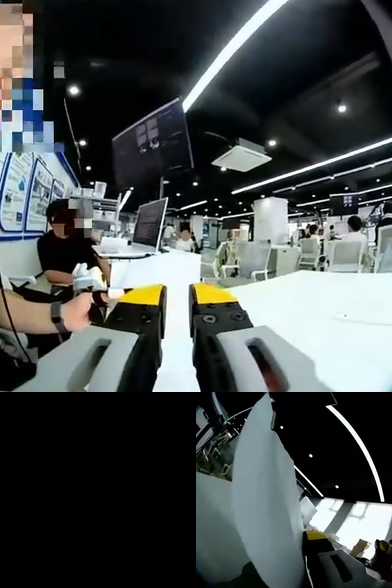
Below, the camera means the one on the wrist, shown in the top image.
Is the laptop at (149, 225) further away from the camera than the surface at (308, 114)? no
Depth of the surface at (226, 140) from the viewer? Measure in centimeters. roughly 345.3 centimeters
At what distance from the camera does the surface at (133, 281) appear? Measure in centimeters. roughly 37.5 centimeters
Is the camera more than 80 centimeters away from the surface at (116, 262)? no
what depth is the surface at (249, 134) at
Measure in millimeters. roughly 3240 millimeters
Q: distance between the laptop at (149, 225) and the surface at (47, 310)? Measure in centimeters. roughly 65.5 centimeters
